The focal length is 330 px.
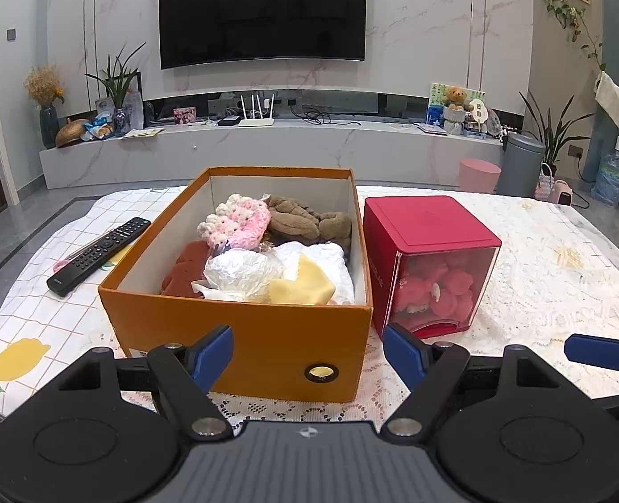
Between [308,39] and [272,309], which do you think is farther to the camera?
[308,39]

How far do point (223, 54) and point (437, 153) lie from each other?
4.422ft

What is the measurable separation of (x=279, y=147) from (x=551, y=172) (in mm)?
1700

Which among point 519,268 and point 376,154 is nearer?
point 519,268

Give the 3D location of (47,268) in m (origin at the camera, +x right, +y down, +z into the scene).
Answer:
(-0.442, 0.029, 0.437)

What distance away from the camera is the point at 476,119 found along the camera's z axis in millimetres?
1756

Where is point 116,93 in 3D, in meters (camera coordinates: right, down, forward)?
(-1.195, -0.980, 1.650)

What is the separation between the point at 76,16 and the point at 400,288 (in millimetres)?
2642

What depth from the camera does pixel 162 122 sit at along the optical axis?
6.359ft

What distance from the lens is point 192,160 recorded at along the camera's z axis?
5.963 ft

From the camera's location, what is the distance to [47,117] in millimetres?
1666

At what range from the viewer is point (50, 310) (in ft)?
1.167

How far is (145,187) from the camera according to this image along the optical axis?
5.967ft

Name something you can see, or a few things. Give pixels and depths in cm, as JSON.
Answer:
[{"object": "black remote", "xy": [99, 249], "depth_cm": 45.9}, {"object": "open orange box", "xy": [262, 345], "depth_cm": 24.0}, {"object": "brown plush", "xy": [307, 220], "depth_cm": 40.1}, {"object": "yellow cloth", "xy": [302, 287], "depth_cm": 31.9}]

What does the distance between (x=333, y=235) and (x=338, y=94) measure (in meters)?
1.712

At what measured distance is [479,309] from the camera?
37.6cm

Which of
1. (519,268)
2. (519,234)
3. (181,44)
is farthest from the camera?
(181,44)

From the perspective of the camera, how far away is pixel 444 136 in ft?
5.581
